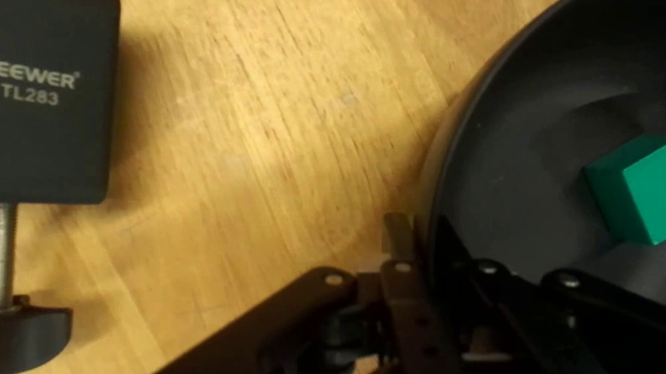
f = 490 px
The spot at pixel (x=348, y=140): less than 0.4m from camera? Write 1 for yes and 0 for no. 1
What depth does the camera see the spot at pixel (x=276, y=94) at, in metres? The z-distance from the camera to the spot at pixel (x=276, y=94) is 0.200m.
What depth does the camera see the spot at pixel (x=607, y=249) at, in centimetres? Seen from the camera, the spot at pixel (x=607, y=249) lies at a depth of 20.2cm.
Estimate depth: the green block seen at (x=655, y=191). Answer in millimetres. Measured from the camera, the green block seen at (x=655, y=191) is 179mm away.
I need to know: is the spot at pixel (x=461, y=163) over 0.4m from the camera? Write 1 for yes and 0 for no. 0
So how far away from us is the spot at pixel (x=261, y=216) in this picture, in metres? The spot at pixel (x=261, y=216) appears at a camera distance of 0.201m.
